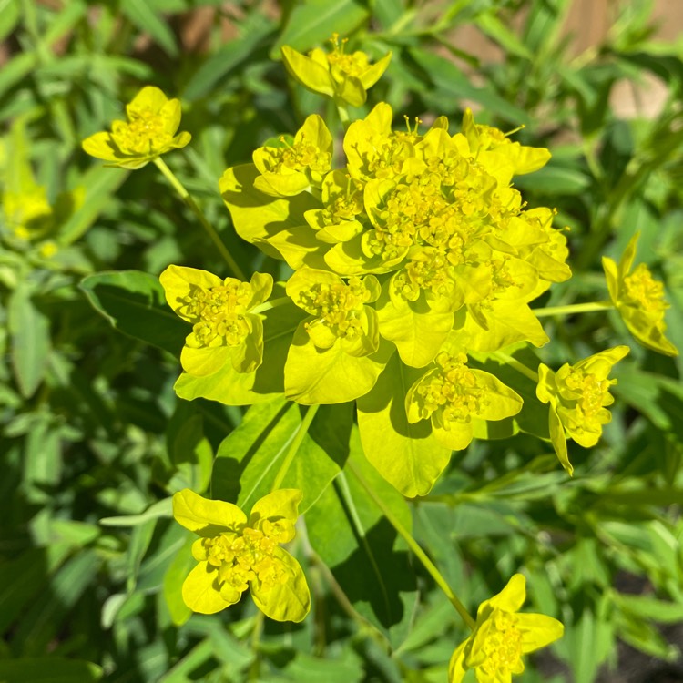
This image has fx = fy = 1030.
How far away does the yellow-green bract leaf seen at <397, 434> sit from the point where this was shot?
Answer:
14.9cm
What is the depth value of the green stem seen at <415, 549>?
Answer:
14.8cm
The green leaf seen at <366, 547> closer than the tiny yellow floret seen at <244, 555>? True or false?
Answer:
false
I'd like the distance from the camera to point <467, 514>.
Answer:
19.6cm
